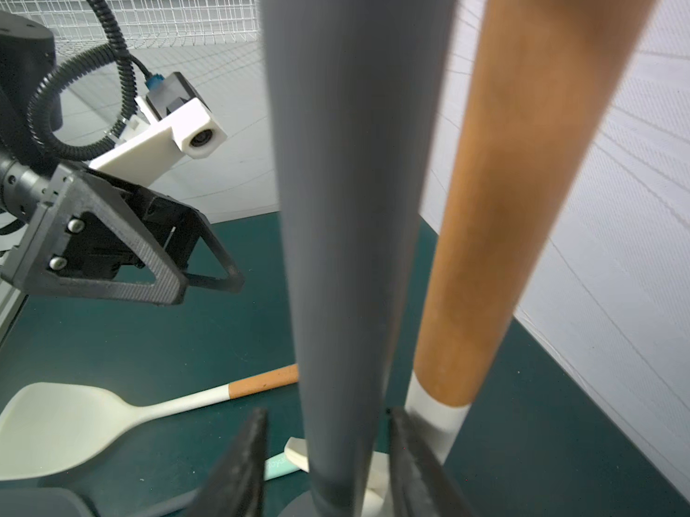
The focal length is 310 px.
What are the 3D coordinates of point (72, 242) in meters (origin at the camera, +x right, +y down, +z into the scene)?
(-0.152, -0.008, 0.163)

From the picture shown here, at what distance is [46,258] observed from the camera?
157mm

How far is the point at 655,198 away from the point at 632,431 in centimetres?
24.9

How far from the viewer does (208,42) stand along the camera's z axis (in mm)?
488

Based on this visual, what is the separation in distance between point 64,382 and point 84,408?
2.61 inches

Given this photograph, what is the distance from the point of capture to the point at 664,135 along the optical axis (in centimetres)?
32.2

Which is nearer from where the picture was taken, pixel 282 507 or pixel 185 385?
pixel 282 507

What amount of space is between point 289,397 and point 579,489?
12.45 inches

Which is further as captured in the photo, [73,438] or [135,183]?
[73,438]

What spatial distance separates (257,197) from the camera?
67.9 centimetres

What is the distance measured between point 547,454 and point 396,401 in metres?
0.165

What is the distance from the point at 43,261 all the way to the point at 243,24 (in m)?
0.483

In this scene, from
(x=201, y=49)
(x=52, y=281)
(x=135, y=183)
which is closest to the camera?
(x=52, y=281)

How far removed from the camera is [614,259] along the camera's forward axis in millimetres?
385

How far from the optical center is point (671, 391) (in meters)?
0.355

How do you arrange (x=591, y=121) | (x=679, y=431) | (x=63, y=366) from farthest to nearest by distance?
(x=63, y=366) > (x=679, y=431) > (x=591, y=121)

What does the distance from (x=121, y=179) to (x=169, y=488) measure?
294 millimetres

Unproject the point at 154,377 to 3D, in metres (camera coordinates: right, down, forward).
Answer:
(-0.250, 0.144, 0.394)

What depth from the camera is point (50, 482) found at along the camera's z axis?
30.5cm

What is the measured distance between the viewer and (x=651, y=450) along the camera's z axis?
376mm

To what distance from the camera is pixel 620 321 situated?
1.276ft

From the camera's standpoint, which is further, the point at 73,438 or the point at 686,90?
the point at 73,438

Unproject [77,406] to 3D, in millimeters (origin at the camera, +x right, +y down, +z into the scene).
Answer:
(-312, 160, 346)
